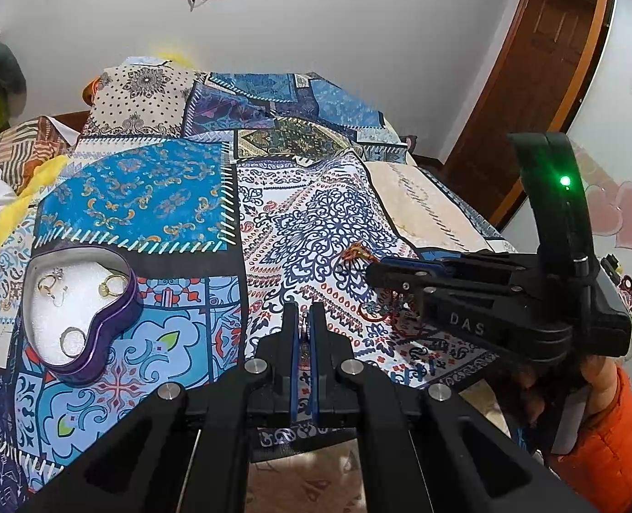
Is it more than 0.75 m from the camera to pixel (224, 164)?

Nope

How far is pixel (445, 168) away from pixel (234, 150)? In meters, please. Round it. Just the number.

2.19

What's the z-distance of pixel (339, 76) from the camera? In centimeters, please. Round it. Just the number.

137

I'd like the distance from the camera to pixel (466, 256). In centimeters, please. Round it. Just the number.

19

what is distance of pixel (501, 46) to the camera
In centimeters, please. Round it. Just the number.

129

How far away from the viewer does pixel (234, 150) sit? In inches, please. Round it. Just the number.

16

